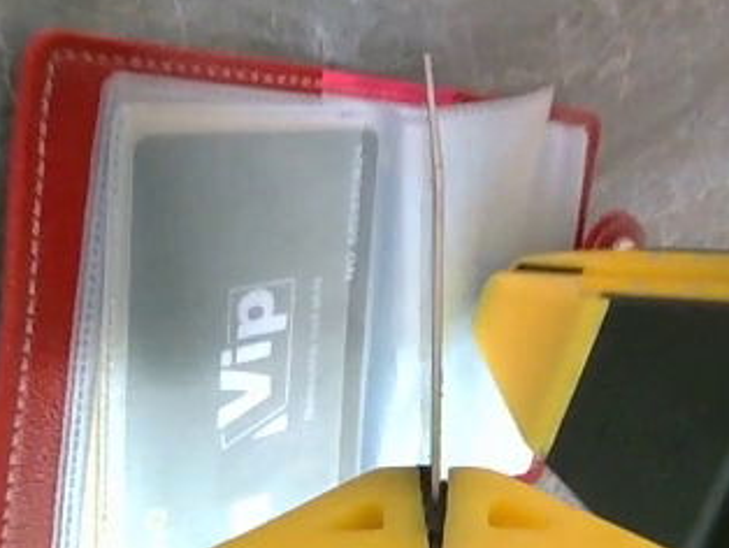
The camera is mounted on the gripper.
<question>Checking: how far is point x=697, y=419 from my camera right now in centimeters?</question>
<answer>16.7</answer>
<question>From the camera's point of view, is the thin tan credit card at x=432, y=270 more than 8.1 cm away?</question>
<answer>yes</answer>
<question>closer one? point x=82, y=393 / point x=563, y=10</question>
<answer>point x=82, y=393</answer>
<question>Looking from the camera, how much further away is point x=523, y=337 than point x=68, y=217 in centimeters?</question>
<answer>5.0</answer>
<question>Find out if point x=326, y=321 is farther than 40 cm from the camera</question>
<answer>no</answer>
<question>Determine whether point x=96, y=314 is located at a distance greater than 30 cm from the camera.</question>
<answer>no</answer>
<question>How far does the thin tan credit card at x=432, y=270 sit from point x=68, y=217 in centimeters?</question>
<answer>8.3</answer>
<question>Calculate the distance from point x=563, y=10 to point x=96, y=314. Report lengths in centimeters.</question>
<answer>14.3</answer>
